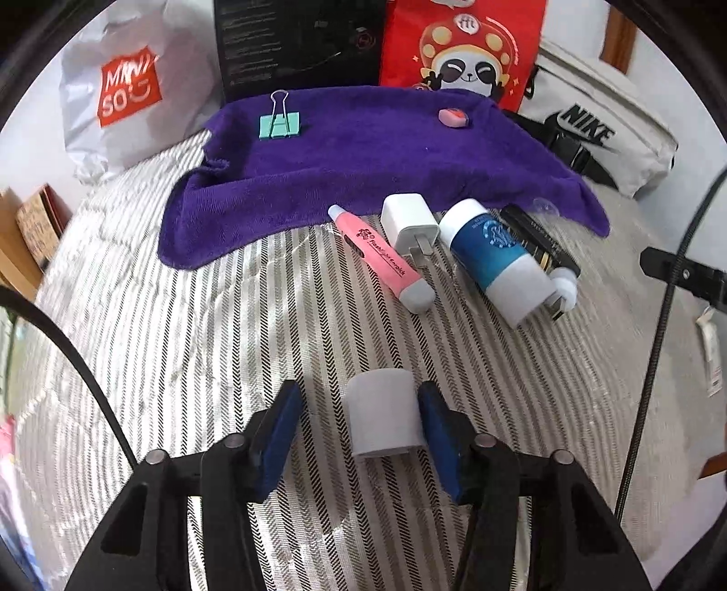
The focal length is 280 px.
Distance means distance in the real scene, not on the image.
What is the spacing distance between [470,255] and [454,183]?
2.35 inches

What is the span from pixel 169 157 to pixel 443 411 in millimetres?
374

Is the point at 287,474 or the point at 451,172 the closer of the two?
the point at 287,474

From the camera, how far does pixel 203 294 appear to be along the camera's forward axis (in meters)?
0.15

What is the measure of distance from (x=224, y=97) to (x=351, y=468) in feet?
1.38

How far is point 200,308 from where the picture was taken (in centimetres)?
14.3

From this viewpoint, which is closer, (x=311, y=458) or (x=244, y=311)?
(x=311, y=458)

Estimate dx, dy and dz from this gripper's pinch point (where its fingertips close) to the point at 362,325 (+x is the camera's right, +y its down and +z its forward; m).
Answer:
(0.002, -0.030, 0.012)

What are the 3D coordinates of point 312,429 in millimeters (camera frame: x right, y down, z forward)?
(-20, 51, 116)

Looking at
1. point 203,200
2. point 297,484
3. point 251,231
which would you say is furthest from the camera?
point 251,231

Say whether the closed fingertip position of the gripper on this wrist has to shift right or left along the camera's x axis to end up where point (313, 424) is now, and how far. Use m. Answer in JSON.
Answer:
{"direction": "left", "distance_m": 0.020}

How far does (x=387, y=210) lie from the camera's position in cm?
15.6

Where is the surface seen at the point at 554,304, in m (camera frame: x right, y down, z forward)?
(0.122, -0.007, 0.143)

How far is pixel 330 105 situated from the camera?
0.843ft

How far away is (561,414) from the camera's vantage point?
11.8 centimetres

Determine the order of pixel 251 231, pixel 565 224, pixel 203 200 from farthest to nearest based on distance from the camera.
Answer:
1. pixel 565 224
2. pixel 251 231
3. pixel 203 200

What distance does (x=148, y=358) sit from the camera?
125 mm

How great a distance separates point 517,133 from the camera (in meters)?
0.24

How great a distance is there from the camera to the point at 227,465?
0.205ft

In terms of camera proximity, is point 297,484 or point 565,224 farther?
point 565,224

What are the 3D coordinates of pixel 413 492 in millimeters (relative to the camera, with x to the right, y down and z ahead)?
(23, 76, 101)

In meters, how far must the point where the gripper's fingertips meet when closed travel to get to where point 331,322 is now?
0.04

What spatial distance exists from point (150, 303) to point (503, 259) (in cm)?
21.1

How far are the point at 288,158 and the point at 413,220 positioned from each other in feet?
0.46

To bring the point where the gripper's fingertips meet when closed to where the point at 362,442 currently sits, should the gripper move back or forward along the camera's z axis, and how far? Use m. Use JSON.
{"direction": "back", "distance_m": 0.036}

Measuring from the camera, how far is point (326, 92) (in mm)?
246

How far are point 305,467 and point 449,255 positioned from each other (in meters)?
0.15
